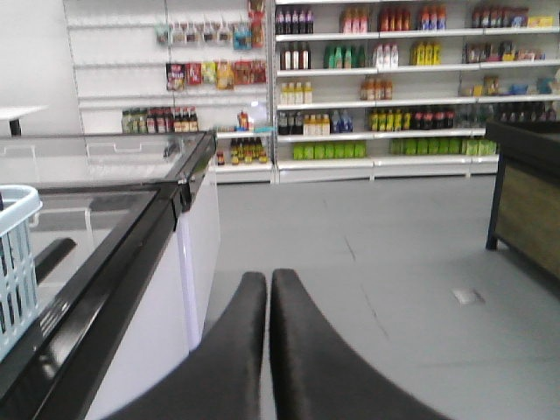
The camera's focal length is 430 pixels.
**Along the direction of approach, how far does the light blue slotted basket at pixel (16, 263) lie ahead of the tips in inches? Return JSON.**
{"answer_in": 11.1}

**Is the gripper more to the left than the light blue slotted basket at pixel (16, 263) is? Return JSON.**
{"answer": false}

